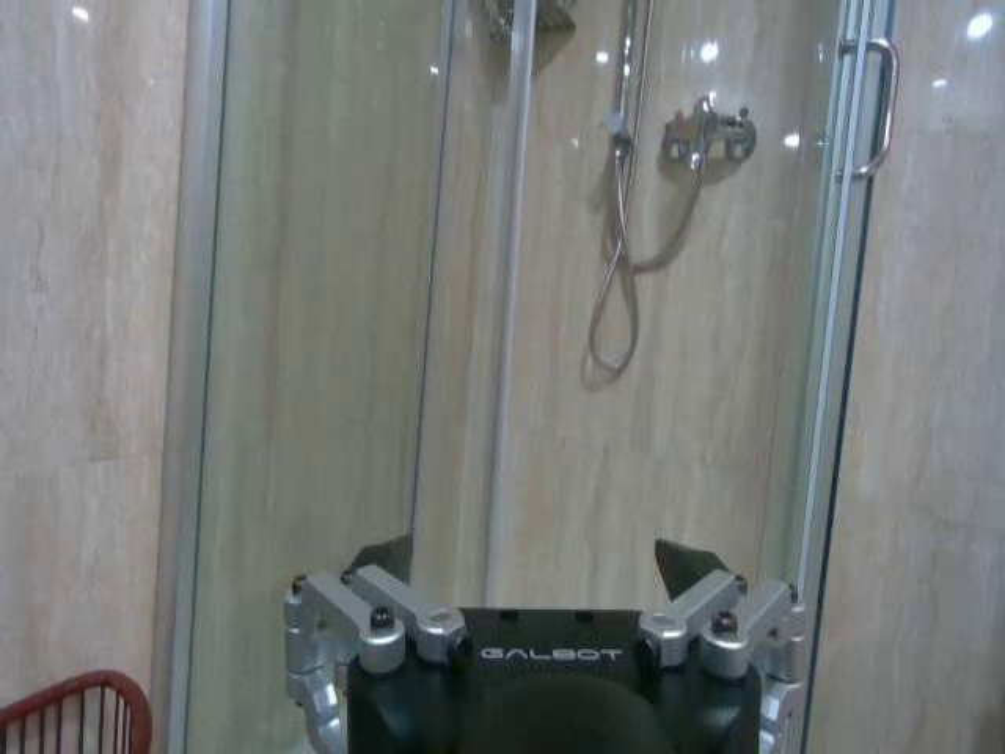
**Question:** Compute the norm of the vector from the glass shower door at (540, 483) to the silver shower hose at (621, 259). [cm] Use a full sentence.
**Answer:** The silver shower hose at (621, 259) lies at a distance from the glass shower door at (540, 483) of about 47.4cm.

